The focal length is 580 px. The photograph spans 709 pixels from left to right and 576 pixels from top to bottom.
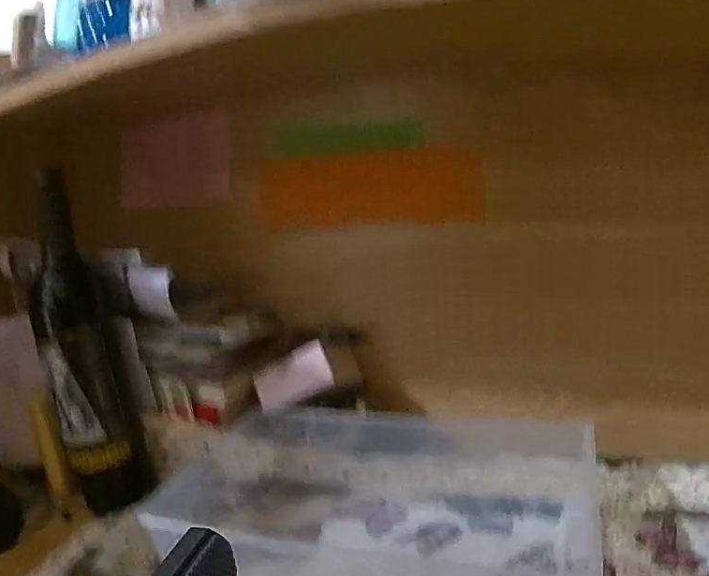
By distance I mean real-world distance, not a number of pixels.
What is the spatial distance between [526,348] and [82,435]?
1.238 ft

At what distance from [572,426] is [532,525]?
78 millimetres

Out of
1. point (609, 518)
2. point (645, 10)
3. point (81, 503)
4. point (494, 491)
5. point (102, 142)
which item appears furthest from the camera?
point (102, 142)

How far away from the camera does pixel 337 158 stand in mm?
500

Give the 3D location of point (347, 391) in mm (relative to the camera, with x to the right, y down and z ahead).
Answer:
(-7, 89, 498)

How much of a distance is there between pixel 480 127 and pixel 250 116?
0.212 m

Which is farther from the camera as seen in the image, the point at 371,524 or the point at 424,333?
the point at 424,333

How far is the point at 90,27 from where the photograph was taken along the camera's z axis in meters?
0.355

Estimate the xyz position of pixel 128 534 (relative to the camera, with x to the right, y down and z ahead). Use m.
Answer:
(-0.185, 0.180, 0.399)

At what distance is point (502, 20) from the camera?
286mm

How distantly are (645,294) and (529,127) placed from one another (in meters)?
0.165

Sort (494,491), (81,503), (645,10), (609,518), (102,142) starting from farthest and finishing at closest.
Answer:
(102,142)
(81,503)
(494,491)
(609,518)
(645,10)

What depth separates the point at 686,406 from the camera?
426mm

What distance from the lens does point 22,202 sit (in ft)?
1.786

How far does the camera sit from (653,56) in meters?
0.359

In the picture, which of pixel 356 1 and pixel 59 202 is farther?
pixel 59 202

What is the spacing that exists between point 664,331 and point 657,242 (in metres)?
0.075

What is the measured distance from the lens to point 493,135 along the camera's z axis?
0.447m

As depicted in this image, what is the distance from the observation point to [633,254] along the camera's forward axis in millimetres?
423

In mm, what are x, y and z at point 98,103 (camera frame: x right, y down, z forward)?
(-217, -157, 433)

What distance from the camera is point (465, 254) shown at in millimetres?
477

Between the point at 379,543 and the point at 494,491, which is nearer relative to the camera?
the point at 379,543

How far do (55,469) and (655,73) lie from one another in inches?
24.18
